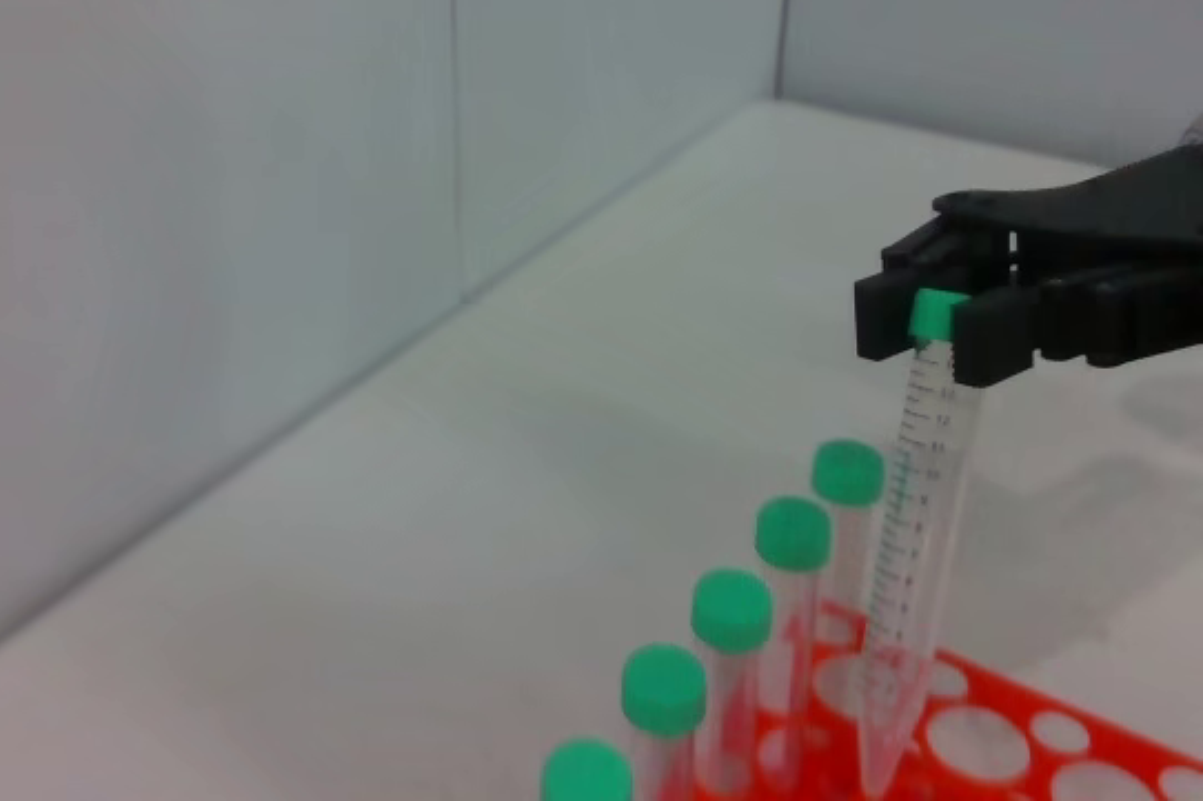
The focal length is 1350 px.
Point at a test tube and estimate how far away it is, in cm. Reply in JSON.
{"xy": [662, 677], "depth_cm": 32.8}
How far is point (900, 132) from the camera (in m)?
0.89
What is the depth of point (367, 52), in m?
0.58
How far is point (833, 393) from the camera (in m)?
0.64
